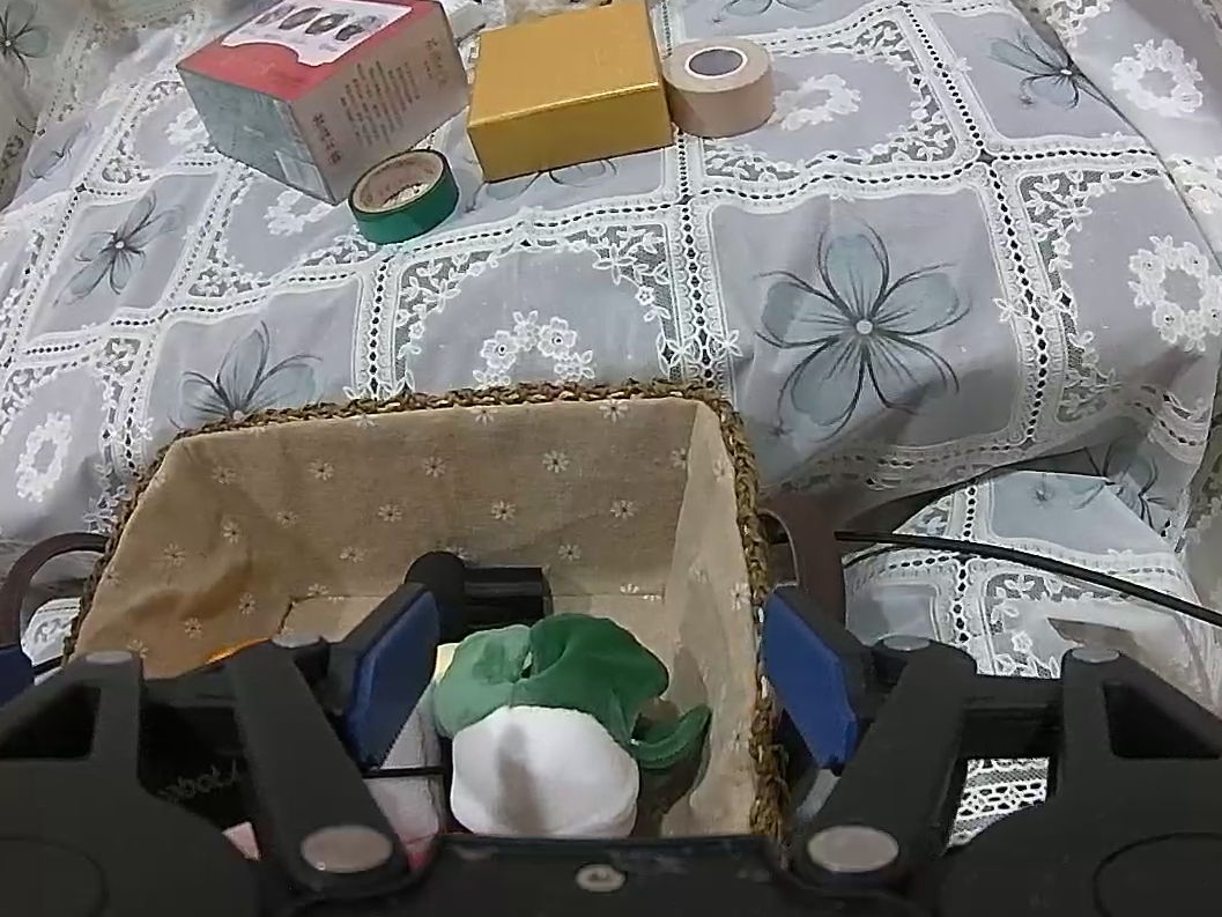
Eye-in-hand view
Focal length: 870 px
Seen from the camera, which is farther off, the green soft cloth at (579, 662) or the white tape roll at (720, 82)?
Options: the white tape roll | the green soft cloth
the white tape roll
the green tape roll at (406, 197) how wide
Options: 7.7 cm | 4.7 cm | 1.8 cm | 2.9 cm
4.7 cm
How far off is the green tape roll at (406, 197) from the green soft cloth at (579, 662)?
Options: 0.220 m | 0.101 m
0.220 m
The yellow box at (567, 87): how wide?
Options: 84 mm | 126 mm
84 mm
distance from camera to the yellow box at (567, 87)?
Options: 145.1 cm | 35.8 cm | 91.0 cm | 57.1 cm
35.8 cm
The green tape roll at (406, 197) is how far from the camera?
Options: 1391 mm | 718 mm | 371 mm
371 mm
